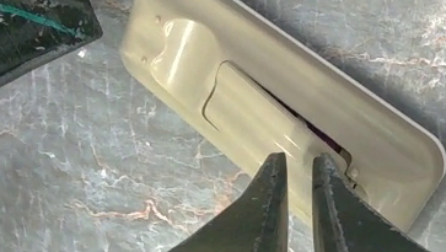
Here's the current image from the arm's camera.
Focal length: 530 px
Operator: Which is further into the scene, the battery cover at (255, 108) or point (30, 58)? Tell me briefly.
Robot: Point (30, 58) sits farther back.
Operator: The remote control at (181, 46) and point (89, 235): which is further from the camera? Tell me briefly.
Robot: I think point (89, 235).
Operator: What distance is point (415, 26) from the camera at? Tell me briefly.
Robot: Looks like 15.5 centimetres.
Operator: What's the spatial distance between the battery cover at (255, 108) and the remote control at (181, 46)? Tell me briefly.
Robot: Around 3.8 centimetres, point to point.
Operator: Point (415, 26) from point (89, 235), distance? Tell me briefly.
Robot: Estimated: 20.6 centimetres.
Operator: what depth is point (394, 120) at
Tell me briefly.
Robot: Roughly 15.0 centimetres from the viewpoint.
